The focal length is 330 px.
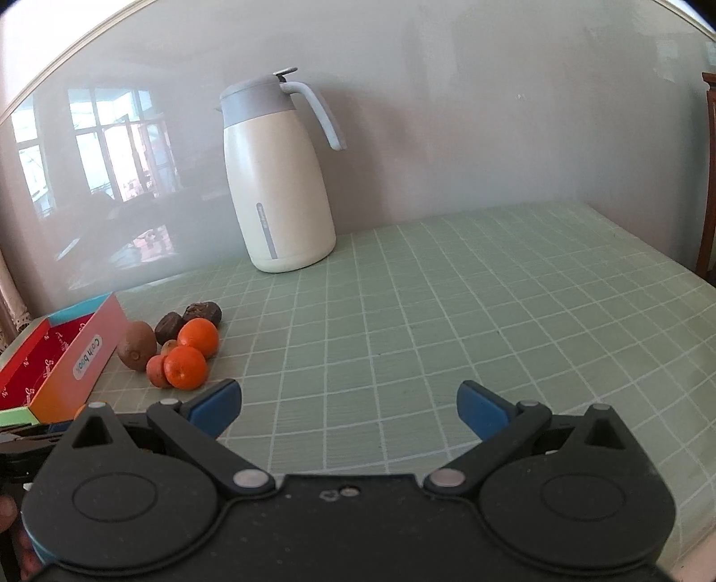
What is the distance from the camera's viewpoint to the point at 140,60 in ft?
1.239

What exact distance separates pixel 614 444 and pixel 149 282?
71.9 cm

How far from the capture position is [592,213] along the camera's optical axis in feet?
1.458

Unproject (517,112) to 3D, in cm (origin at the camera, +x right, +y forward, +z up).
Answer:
(28.3, 45.0, 32.9)

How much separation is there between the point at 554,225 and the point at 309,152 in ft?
1.198

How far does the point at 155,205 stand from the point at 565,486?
654 mm

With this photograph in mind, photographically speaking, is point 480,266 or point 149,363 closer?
point 149,363

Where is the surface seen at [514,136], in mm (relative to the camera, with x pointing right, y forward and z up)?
(280, 471, 289)

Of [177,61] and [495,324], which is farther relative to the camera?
[177,61]

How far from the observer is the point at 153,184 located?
49.8 cm

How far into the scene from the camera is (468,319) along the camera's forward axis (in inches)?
11.23

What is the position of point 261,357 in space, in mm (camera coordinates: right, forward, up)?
(-82, 296, -48)

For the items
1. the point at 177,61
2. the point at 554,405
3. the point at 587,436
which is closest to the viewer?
the point at 587,436

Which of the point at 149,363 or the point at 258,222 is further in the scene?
the point at 258,222

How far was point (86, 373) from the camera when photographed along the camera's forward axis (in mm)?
294

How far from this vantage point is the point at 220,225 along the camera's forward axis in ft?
1.781

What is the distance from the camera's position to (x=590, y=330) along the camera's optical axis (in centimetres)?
23.1

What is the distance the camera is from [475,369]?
23.1cm

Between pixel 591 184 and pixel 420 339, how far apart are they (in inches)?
21.38

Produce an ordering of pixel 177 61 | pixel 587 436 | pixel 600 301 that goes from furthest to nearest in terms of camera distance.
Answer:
pixel 177 61 > pixel 600 301 > pixel 587 436

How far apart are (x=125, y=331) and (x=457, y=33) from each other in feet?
2.062

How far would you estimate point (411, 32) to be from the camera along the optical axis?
1.275 feet

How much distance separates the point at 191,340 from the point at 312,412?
139 mm
